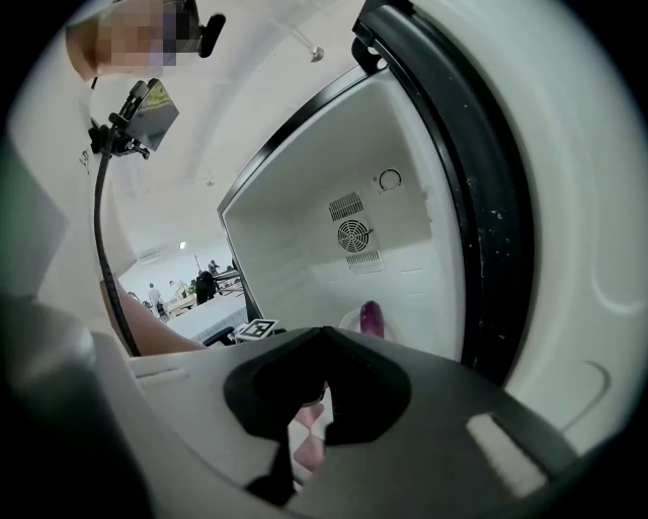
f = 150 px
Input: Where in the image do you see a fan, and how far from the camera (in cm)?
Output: <353, 236>, 36.8 cm
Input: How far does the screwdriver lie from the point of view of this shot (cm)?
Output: Screwdriver not visible
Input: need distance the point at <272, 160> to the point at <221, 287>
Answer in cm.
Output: About 269.2 cm
